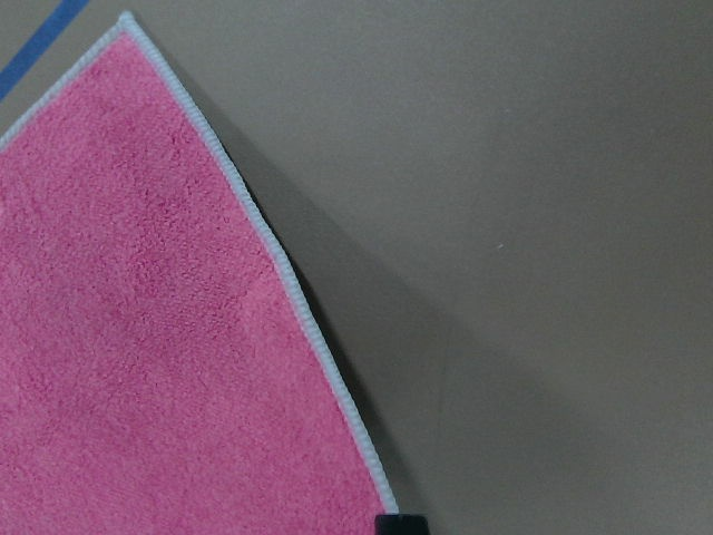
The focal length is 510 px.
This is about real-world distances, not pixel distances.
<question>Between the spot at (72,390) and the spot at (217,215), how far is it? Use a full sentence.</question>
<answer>In the real scene, the spot at (217,215) and the spot at (72,390) are separated by 10.4 cm, point to point.</answer>
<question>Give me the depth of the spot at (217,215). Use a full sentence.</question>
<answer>The spot at (217,215) has a depth from the camera of 21.6 cm.</answer>
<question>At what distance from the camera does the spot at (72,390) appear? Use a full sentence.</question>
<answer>From the look of it, the spot at (72,390) is 23.0 cm from the camera.</answer>
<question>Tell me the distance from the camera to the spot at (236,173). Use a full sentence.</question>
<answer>The spot at (236,173) is at a depth of 21.6 cm.</answer>
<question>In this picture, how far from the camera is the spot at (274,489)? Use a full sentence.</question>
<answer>From the look of it, the spot at (274,489) is 20.6 cm from the camera.</answer>
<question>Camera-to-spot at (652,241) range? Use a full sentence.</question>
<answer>The estimated depth of the spot at (652,241) from the camera is 18.8 cm.</answer>
